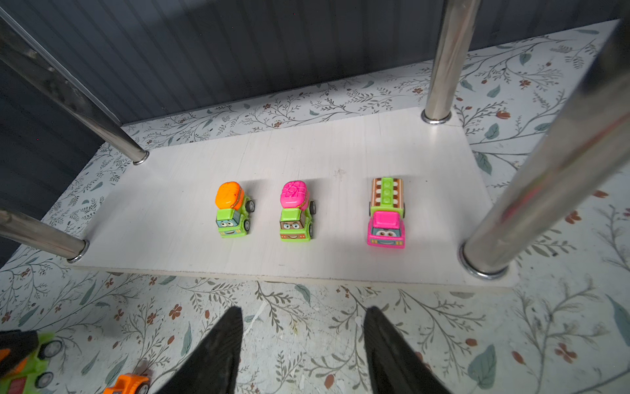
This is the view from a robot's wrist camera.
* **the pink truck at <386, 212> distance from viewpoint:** 17.4 cm
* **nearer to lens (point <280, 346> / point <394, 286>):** point <394, 286>
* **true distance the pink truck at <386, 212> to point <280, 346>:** 17.1 cm
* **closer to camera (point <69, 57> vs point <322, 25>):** point <322, 25>
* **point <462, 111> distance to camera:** 33.1 cm
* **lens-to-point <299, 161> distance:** 27.5 cm
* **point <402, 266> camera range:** 17.7 cm
